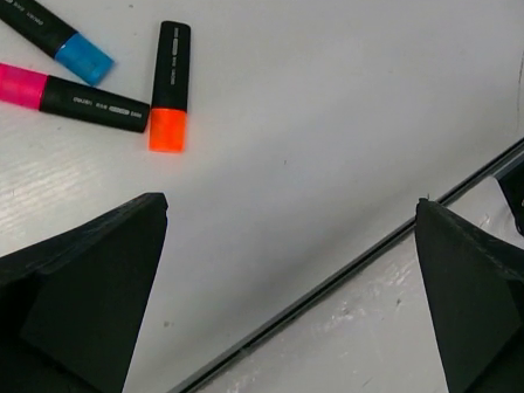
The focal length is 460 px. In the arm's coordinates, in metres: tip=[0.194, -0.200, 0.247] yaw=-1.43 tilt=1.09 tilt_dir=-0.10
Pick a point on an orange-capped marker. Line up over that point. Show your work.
Orange-capped marker: pixel (172, 57)
Where the gripper would land: (175, 217)
Gap right in the image: about -0.012 m
Gap up in the image: about 0.123 m
Image right, in the arm's axes = (cos(yaw), sin(yaw)) = (cos(-1.43), sin(-1.43)) = (0.140, -0.990)
Image up, in the arm's axes = (-sin(yaw), cos(yaw)) = (0.990, 0.140)
Move = gap right * image right + gap up * image up = -0.012 * (0.140, -0.990) + 0.123 * (0.990, 0.140) = (0.120, 0.029) m
Goal = tip + move = (0.194, -0.200) + (0.120, 0.029) = (0.314, -0.171) m
Distance to move = sqrt(0.120^2 + 0.029^2) = 0.123 m
Already lined up (within 0.02 m)? 0.123 >= 0.02, so no
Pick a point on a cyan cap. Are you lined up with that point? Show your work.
Cyan cap: pixel (78, 54)
Where the gripper would land: (175, 217)
Gap right in the image: about -0.078 m
Gap up in the image: about 0.115 m
Image right, in the arm's axes = (cos(yaw), sin(yaw)) = (cos(-1.43), sin(-1.43)) = (0.140, -0.990)
Image up, in the arm's axes = (-sin(yaw), cos(yaw)) = (0.990, 0.140)
Move = gap right * image right + gap up * image up = -0.078 * (0.140, -0.990) + 0.115 * (0.990, 0.140) = (0.103, 0.093) m
Goal = tip + move = (0.194, -0.200) + (0.103, 0.093) = (0.297, -0.107) m
Distance to move = sqrt(0.103^2 + 0.093^2) = 0.139 m
Lined up (within 0.02 m)? 0.139 >= 0.02, so no
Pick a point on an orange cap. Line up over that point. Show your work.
Orange cap: pixel (167, 122)
Where the gripper would land: (175, 217)
Gap right in the image: about -0.013 m
Gap up in the image: about 0.072 m
Image right, in the arm's axes = (cos(yaw), sin(yaw)) = (cos(-1.43), sin(-1.43)) = (0.140, -0.990)
Image up, in the arm's axes = (-sin(yaw), cos(yaw)) = (0.990, 0.140)
Move = gap right * image right + gap up * image up = -0.013 * (0.140, -0.990) + 0.072 * (0.990, 0.140) = (0.069, 0.023) m
Goal = tip + move = (0.194, -0.200) + (0.069, 0.023) = (0.263, -0.177) m
Distance to move = sqrt(0.069^2 + 0.023^2) = 0.073 m
Already lined up (within 0.02 m)? 0.073 >= 0.02, so no
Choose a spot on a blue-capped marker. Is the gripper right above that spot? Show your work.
Blue-capped marker: pixel (19, 11)
Where the gripper would land: (175, 217)
Gap right in the image: about -0.119 m
Gap up in the image: about 0.140 m
Image right, in the arm's axes = (cos(yaw), sin(yaw)) = (cos(-1.43), sin(-1.43)) = (0.140, -0.990)
Image up, in the arm's axes = (-sin(yaw), cos(yaw)) = (0.990, 0.140)
Move = gap right * image right + gap up * image up = -0.119 * (0.140, -0.990) + 0.140 * (0.990, 0.140) = (0.122, 0.137) m
Goal = tip + move = (0.194, -0.200) + (0.122, 0.137) = (0.316, -0.063) m
Distance to move = sqrt(0.122^2 + 0.137^2) = 0.183 m
Lined up (within 0.02 m)? 0.183 >= 0.02, so no
